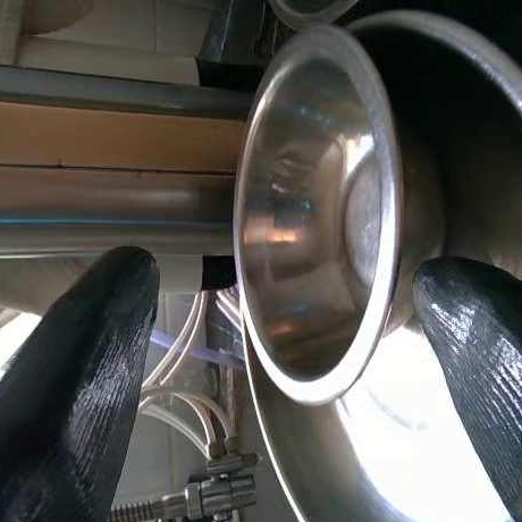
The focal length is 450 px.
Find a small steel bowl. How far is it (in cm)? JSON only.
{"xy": [320, 204], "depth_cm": 16.7}
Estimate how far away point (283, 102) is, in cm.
15.0
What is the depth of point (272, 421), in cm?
19.7
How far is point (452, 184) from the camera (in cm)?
12.6
